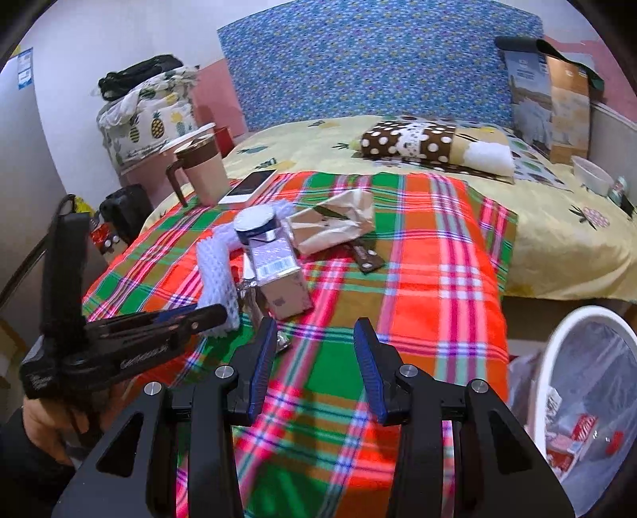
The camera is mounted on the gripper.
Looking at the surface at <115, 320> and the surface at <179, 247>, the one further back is the surface at <179, 247>.
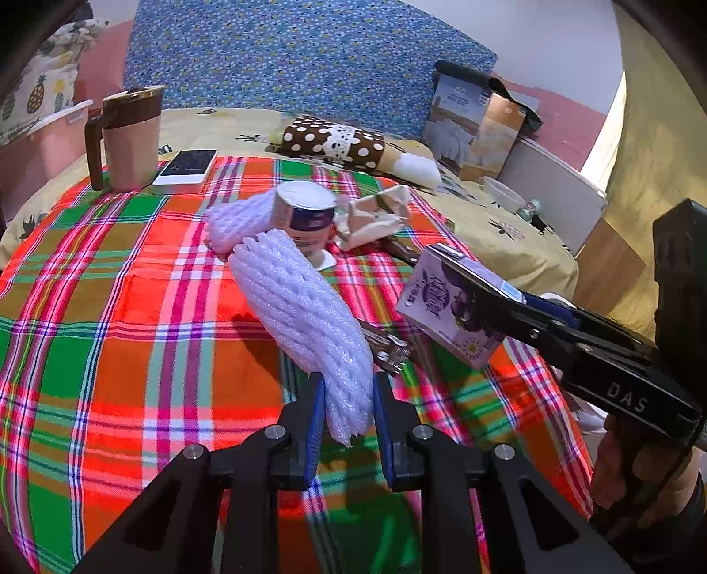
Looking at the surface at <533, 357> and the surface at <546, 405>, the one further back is the surface at <533, 357>.
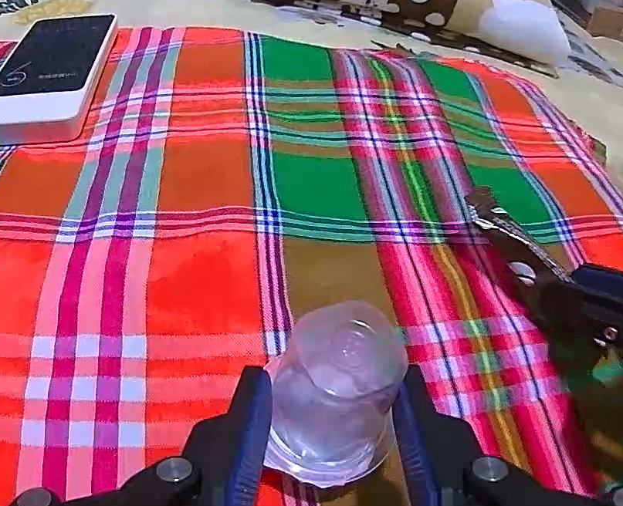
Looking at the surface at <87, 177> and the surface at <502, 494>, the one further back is the surface at <87, 177>.
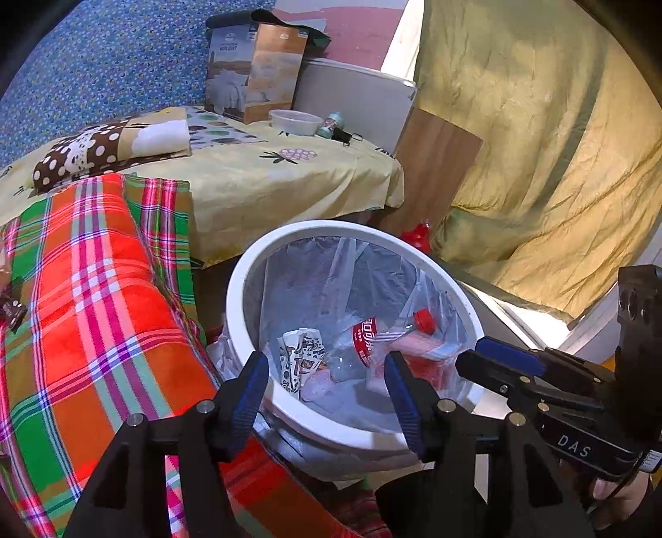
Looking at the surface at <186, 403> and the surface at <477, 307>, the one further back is the surface at <477, 307>.
